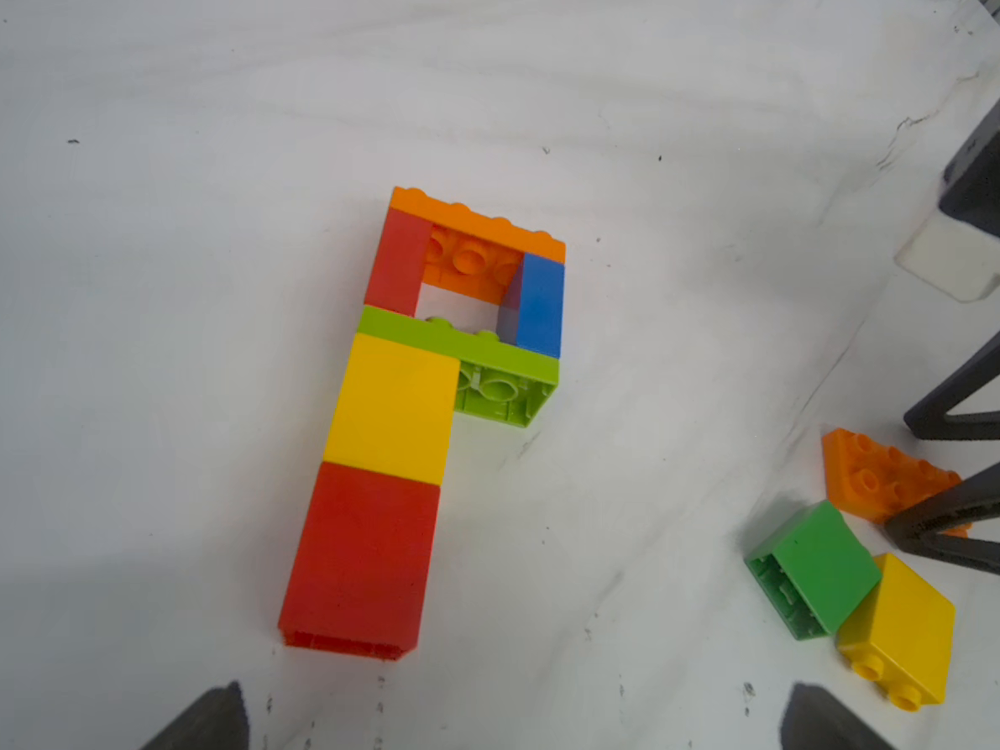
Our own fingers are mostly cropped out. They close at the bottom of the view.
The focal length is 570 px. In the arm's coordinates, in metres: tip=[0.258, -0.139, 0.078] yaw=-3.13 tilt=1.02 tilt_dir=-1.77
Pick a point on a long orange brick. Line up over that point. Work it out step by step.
Long orange brick: at (879, 469)
Where the gripper would land: (433, 730)
Gap right in the picture ≈ 0.178 m
Gap up in the picture ≈ 0.089 m
Picture right, in the arm's axes = (cos(yaw), sin(yaw)) = (cos(-3.13), sin(-3.13)) = (-1.000, -0.012)
Picture up, in the arm's axes = (-sin(yaw), cos(yaw)) = (0.012, -1.000)
Move = gap right × picture right + gap up × picture up = 0.178 × (-1.000, -0.012) + 0.089 × (0.012, -1.000) = (-0.177, -0.091) m
Target = tip + move = (0.258, -0.139) + (-0.177, -0.091) = (0.081, -0.230) m
Length of the move = √((-0.177)² + (-0.091)²) = 0.199 m
Lined up before moving (within 0.02 m)? 0.199 ≥ 0.02, so no
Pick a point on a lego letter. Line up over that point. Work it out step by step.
Lego letter: at (417, 401)
Where the gripper would land: (433, 730)
Gap right in the picture ≈ -0.016 m
Gap up in the picture ≈ 0.074 m
Picture right, in the arm's axes = (cos(yaw), sin(yaw)) = (cos(-3.13), sin(-3.13)) = (-1.000, -0.012)
Picture up, in the arm's axes = (-sin(yaw), cos(yaw)) = (0.012, -1.000)
Move = gap right × picture right + gap up × picture up = -0.016 × (-1.000, -0.012) + 0.074 × (0.012, -1.000) = (0.017, -0.074) m
Target = tip + move = (0.258, -0.139) + (0.017, -0.074) = (0.275, -0.213) m
Length of the move = √(0.017² + (-0.074)²) = 0.076 m
Lined up before moving (within 0.02 m)? 0.076 ≥ 0.02, so no
